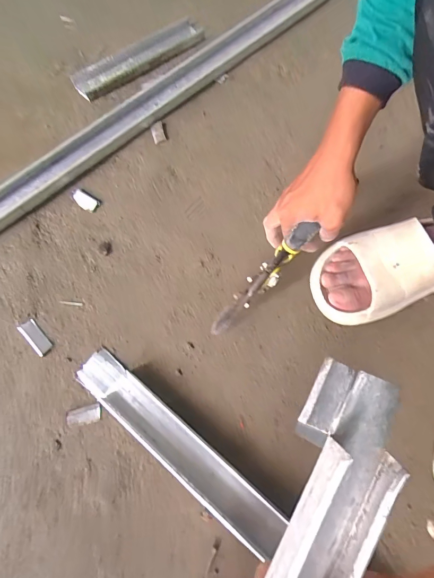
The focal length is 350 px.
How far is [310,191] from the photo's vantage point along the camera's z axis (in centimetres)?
37.5

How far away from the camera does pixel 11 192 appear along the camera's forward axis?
1.683 ft

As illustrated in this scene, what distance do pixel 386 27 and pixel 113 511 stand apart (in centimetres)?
55.1

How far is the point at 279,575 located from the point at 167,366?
0.294m

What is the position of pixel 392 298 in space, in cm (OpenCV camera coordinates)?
(21.4, 1.2, 43.0)

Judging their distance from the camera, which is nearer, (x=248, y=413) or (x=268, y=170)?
(x=248, y=413)

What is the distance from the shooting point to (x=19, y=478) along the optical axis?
40.3 cm

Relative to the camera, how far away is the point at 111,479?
40.7 centimetres

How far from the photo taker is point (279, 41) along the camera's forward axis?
644mm

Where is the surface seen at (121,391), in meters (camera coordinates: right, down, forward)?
(-0.119, 0.127, 0.438)

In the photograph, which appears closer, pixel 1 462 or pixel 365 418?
pixel 365 418

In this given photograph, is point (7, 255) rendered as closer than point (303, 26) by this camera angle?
Yes

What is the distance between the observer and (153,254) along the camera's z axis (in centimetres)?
50.6

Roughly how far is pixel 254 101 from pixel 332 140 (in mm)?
312

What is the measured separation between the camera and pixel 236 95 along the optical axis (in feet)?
1.992

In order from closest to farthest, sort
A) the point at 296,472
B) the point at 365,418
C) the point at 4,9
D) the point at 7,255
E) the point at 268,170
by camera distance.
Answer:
the point at 365,418
the point at 296,472
the point at 7,255
the point at 268,170
the point at 4,9

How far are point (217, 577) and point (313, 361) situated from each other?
0.260 m

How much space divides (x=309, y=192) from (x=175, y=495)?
0.370 metres

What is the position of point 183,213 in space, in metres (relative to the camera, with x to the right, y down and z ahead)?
(-0.050, -0.113, 0.531)

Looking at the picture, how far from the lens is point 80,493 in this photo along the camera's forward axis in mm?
400

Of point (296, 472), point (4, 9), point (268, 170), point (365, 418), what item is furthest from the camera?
point (4, 9)

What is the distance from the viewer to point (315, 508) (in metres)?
0.182

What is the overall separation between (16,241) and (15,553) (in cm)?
37.9
